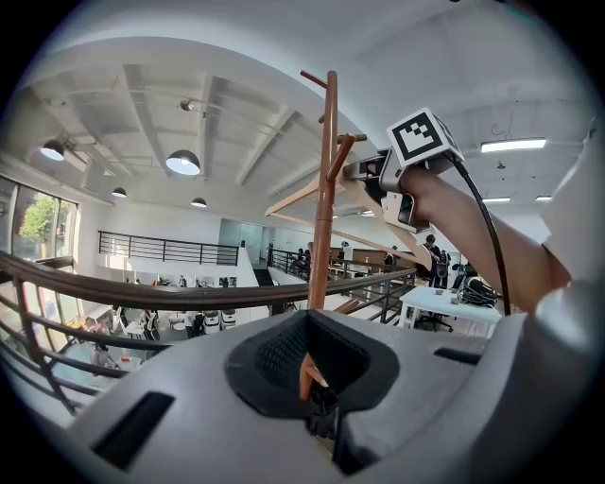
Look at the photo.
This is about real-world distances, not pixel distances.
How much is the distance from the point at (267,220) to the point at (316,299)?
6.51 meters
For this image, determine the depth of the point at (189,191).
4.39 meters
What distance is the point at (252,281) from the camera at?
4.04 meters
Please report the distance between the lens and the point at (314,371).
0.26 meters
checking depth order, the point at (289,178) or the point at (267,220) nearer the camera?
The point at (289,178)
